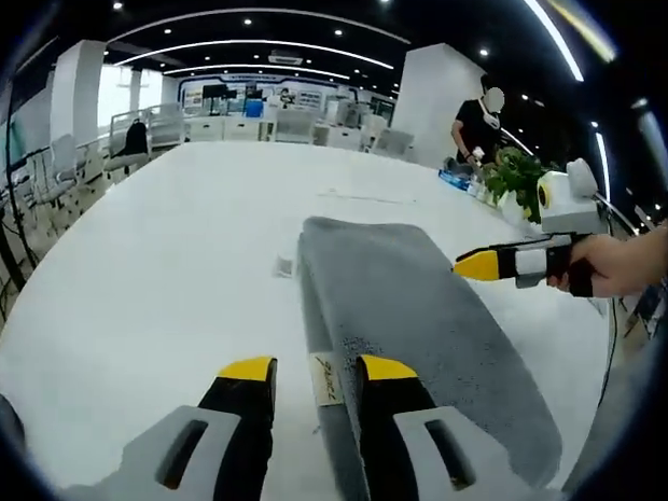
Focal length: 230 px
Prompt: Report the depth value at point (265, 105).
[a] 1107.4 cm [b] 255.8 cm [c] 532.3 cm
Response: b

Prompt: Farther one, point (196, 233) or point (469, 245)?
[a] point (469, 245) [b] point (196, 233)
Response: a

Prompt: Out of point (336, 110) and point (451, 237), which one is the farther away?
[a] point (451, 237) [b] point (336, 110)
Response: b

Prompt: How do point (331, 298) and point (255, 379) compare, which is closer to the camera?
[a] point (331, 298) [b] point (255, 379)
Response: b

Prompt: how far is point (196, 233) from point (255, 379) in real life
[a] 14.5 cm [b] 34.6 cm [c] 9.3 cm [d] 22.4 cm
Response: d

